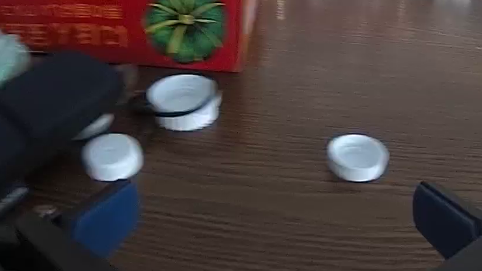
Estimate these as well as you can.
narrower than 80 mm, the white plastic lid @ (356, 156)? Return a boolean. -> true
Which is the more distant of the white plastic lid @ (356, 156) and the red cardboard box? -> red cardboard box
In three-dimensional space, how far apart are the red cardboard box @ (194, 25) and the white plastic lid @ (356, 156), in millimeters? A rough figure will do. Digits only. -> 143
